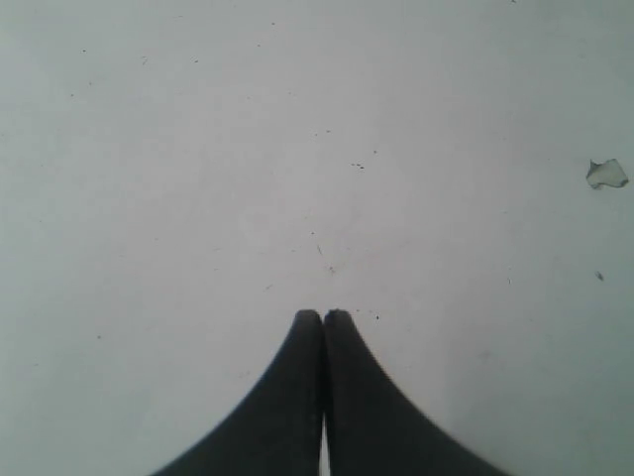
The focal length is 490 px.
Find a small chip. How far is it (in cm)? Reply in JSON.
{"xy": [606, 175], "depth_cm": 27.7}
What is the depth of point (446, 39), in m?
0.364
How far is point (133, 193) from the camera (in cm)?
35.0
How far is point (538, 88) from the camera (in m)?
0.314
